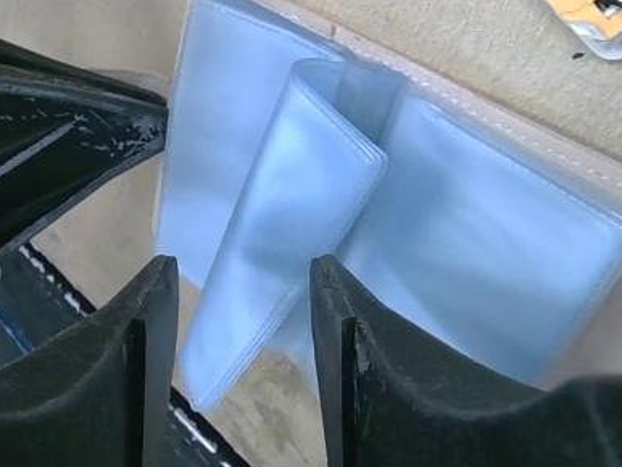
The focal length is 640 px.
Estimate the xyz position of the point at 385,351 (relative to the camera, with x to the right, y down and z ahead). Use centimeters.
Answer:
(1.0, 1.6, 9.0)

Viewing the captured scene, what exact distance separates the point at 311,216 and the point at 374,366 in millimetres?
66

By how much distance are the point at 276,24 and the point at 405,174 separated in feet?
0.178

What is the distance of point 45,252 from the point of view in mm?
319

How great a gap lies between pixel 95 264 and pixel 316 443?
135 mm

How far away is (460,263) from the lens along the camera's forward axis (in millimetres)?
146

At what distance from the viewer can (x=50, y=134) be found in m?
0.174

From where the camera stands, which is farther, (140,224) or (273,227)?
(140,224)

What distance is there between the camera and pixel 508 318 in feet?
0.460

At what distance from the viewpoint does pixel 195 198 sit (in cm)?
19.4

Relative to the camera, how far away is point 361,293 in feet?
0.385

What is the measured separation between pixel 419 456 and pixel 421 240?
0.098m

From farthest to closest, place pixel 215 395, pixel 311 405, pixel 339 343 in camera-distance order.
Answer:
pixel 311 405 → pixel 215 395 → pixel 339 343

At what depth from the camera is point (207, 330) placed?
0.566 feet

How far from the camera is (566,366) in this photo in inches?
5.93

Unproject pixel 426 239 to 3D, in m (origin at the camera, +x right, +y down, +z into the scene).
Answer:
(0.027, 0.001, 0.151)

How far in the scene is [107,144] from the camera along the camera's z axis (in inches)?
7.42

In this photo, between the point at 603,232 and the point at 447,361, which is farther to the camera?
the point at 603,232

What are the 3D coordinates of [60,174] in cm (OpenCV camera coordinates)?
(-7.5, -1.8, 18.4)

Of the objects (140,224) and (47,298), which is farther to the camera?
(47,298)

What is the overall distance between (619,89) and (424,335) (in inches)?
2.69

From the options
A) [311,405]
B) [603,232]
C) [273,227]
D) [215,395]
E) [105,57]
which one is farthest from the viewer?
[105,57]
